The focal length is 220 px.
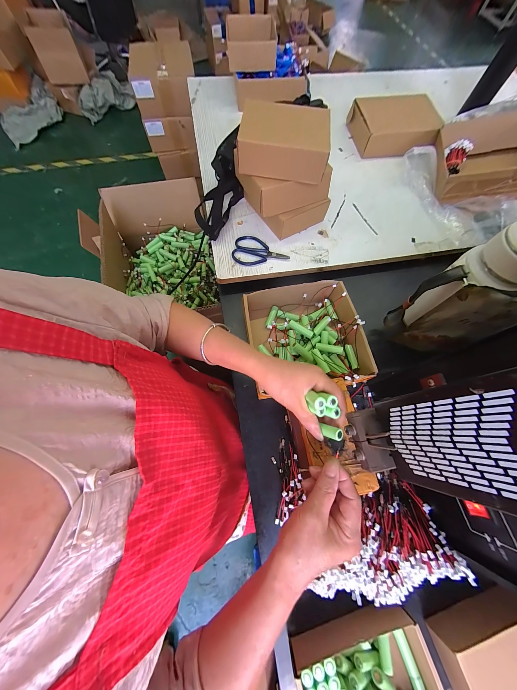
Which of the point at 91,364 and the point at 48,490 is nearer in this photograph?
the point at 48,490

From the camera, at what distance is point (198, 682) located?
0.210 meters

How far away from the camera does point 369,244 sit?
0.522 meters

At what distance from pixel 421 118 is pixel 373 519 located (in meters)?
1.041

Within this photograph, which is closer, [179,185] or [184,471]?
[184,471]

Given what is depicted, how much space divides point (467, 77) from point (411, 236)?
2.653 feet

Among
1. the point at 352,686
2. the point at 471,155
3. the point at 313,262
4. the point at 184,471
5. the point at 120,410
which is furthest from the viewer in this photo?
the point at 471,155

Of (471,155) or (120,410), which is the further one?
(471,155)

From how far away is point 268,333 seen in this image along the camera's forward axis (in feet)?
1.543

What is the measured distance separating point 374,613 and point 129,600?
340mm

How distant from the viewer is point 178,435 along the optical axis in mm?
232

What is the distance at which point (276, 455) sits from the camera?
0.385 m

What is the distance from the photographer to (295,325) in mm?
418

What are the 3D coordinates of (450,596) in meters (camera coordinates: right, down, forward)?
(0.290, 0.381, 0.335)

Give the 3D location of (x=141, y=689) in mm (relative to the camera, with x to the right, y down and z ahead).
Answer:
(-89, 263, 169)

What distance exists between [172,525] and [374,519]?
0.282 metres

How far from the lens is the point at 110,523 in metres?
0.159

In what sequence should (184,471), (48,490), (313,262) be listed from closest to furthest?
(48,490), (184,471), (313,262)

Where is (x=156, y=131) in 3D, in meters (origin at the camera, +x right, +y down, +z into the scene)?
(-0.569, -1.192, 1.234)

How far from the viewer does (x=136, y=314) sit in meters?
0.287

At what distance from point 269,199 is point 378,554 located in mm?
602

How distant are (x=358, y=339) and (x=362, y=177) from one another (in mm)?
501

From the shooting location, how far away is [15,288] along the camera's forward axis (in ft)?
0.556
